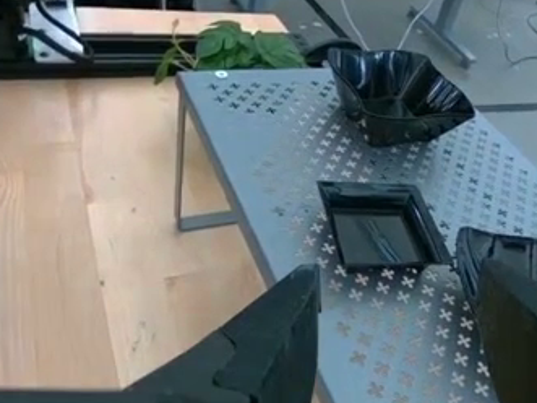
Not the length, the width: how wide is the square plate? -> roughly 58 mm
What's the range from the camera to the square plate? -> roughly 298 mm
